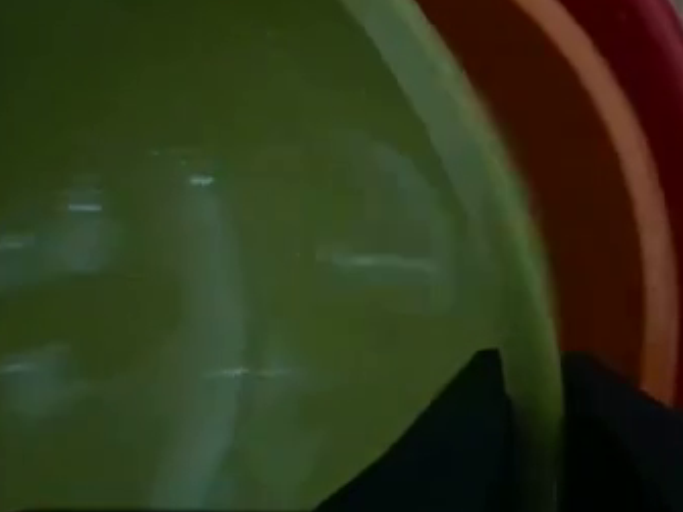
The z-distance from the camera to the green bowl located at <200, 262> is 16.0 cm.
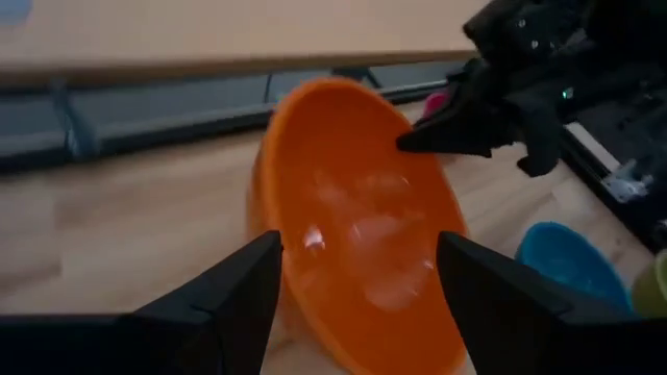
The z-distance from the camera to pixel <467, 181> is 53.9 cm.
